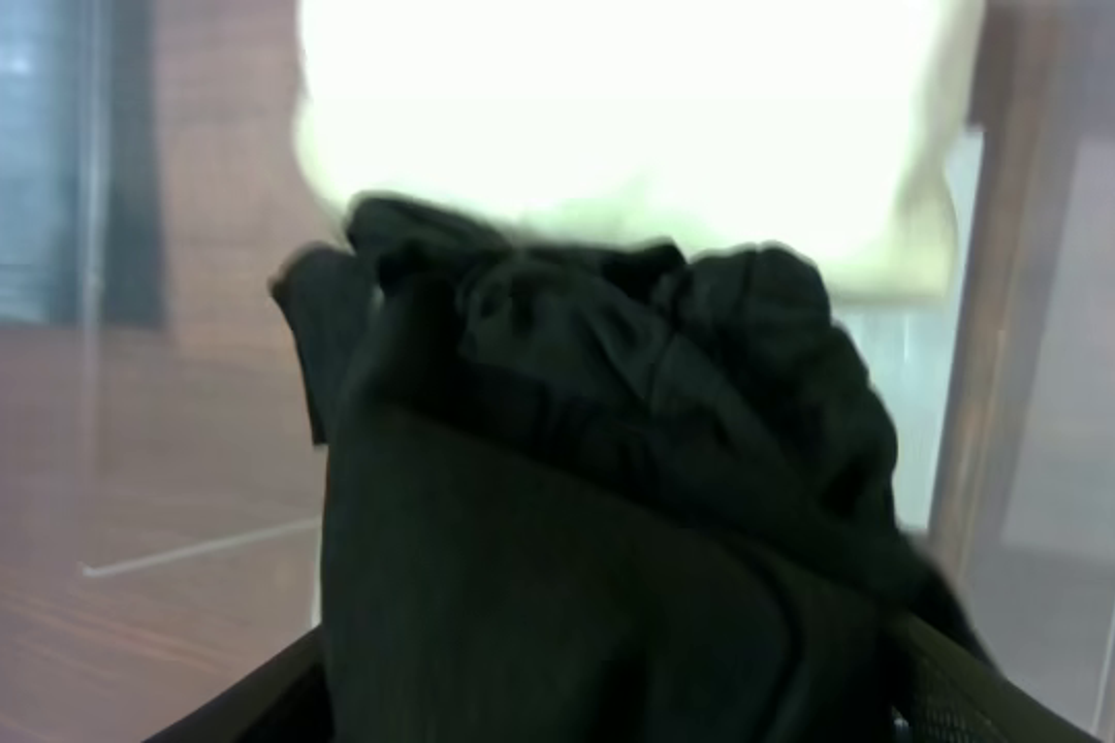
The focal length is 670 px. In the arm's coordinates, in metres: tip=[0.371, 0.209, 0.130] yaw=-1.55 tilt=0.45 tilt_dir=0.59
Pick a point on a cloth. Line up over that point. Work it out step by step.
Cloth: at (624, 566)
Spot straight below the gripper: (636, 614)
Gap right in the image: about 0.003 m
Gap up in the image: about 0.014 m
Image right, in the arm's axes = (cos(yaw), sin(yaw)) = (cos(-1.55), sin(-1.55)) = (0.021, -1.000)
Image up, in the arm's axes = (-sin(yaw), cos(yaw)) = (1.000, 0.021)
Move = gap right * image right + gap up * image up = 0.003 * (0.021, -1.000) + 0.014 * (1.000, 0.021) = (0.014, -0.003) m
New position = tip + move = (0.371, 0.209) + (0.014, -0.003) = (0.385, 0.206) m
Length of the move = sqrt(0.014^2 + (-0.003)^2) = 0.014 m
Lined up to begin with (within 0.02 m)? 0.014 < 0.02, so yes
